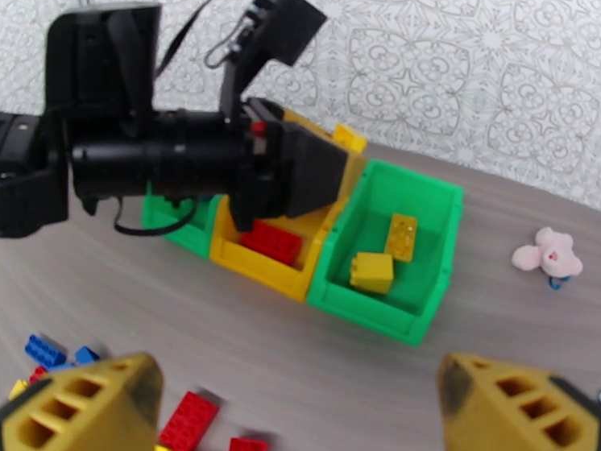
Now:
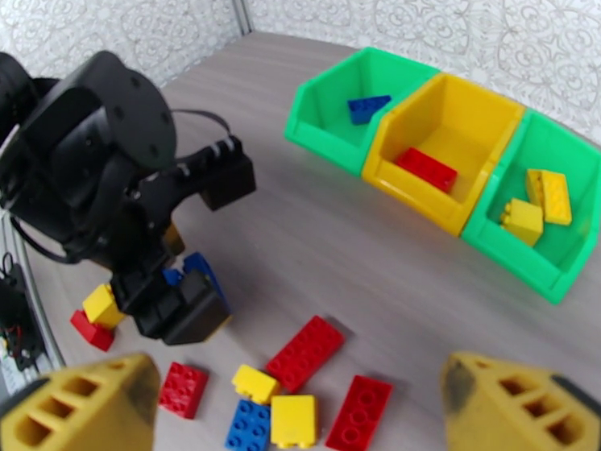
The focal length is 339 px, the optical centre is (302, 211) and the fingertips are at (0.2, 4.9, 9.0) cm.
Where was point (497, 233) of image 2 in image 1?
[341, 293]
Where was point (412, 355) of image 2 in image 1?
[281, 413]
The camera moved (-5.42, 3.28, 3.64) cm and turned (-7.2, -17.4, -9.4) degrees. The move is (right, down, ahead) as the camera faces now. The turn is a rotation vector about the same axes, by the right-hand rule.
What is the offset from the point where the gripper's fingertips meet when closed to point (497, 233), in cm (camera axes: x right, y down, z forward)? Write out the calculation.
Match in image 1: (341, 293)
Lens distortion: too large to triangulate
Estimated depth ≈ 26.0 cm
Right of the camera ≈ 17.2 cm
Down from the camera ≈ 1.9 cm
From the fingertips = (right, down, depth) - fingertips = (17.2, 1.9, 26.0) - (0.2, 4.9, 9.0) = (17.0, -3.0, 17.0) cm
If I closed now, would that point be between the fingertips? no
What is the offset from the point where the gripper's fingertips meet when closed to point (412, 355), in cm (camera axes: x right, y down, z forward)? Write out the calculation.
Match in image 1: (281, 413)
Lens distortion: too large to triangulate
Estimated depth ≈ 25.5 cm
Right of the camera ≈ 9.3 cm
Down from the camera ≈ 12.2 cm
From the fingertips = (right, down, depth) - fingertips = (9.3, 12.2, 25.5) - (0.2, 4.9, 9.0) = (9.1, 7.3, 16.5) cm
If I closed now, would that point be between the fingertips? no
